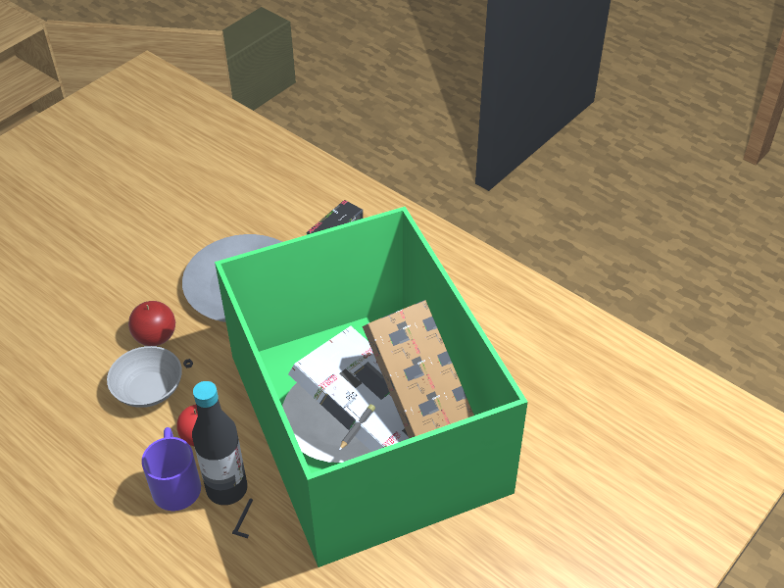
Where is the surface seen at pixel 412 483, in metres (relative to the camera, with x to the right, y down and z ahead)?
(0.026, 0.249, 1.386)

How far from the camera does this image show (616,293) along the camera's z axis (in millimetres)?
2842

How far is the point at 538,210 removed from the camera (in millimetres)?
3065

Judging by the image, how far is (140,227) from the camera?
6.222 feet

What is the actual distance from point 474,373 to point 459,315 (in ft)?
0.288

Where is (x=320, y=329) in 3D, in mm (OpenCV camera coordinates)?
(-116, 58, 1721)

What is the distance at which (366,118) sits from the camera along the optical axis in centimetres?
335.8

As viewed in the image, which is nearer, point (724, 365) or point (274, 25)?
point (724, 365)

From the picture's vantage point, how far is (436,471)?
139.0 cm

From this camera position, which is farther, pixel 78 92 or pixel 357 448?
pixel 78 92

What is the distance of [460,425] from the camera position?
4.374 ft

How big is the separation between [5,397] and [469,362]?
0.727 m

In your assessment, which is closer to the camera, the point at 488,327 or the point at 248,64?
the point at 488,327

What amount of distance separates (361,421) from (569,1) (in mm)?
1826

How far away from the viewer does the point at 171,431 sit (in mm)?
1538

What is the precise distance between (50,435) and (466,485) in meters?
0.636

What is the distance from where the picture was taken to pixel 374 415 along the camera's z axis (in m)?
1.510

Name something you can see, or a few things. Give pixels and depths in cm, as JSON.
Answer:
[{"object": "mug", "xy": [171, 464], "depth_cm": 153.6}, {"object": "bowl", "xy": [144, 376], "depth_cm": 166.3}]
